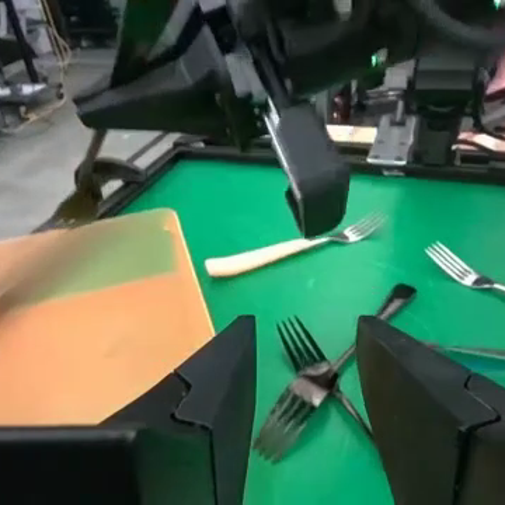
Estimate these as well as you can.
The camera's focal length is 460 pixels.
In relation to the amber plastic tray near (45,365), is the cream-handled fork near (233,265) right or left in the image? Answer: right
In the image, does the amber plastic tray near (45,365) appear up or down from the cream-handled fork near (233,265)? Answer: down
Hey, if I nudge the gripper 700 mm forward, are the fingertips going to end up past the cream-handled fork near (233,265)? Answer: yes
